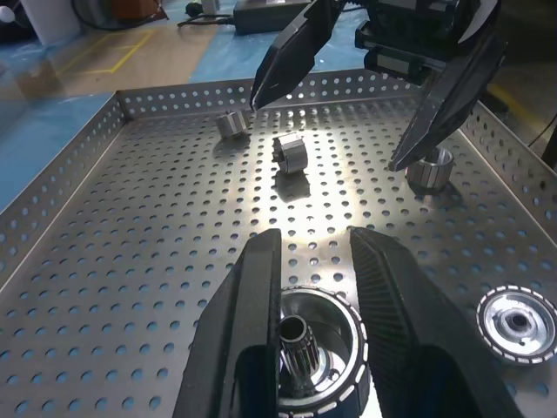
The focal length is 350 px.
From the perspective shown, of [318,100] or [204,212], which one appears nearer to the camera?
[204,212]

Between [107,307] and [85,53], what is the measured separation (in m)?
0.718

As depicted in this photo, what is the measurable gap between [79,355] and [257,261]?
7.15 inches

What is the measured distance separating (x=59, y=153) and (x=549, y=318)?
1.330 ft

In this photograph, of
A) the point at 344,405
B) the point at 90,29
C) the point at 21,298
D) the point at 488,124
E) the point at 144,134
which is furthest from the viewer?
the point at 90,29

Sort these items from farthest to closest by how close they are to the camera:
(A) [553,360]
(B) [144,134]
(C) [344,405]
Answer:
(B) [144,134], (A) [553,360], (C) [344,405]

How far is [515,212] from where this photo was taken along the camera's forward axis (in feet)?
0.830

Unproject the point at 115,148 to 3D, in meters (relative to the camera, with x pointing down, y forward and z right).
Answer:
(-0.075, 0.398, -0.191)

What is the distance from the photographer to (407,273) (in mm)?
76

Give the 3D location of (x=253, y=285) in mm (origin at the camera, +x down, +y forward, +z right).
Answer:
(16, 75, -5)

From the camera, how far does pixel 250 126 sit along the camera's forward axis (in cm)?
40.3

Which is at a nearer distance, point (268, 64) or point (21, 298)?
point (268, 64)

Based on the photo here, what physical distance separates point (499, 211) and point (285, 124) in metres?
0.234

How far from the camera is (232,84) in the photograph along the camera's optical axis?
42.1cm

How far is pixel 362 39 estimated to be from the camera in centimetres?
19.8

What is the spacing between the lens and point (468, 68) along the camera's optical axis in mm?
146

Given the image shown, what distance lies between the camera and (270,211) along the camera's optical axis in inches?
11.21

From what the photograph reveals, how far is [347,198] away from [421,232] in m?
0.065

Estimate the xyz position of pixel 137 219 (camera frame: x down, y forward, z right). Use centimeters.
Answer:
(0.7, 29.7, -12.3)

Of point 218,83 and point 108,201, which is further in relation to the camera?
point 218,83

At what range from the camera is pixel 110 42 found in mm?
785

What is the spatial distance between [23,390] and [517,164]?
37.0 cm

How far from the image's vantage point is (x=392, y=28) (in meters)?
0.181
